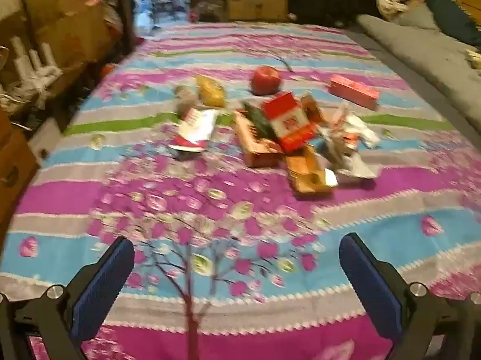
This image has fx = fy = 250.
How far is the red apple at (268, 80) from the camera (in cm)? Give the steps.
True size ≈ 7.3 cm
Edge pixels: (250, 80), (281, 80)
Apparent size = 281 - 250 = 31 px
Distance from the camera = focal length · true size / apparent size = 250 · 7.3 / 31 = 58.9 cm
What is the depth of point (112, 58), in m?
1.518
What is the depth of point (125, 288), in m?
0.236
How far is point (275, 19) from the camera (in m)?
1.522
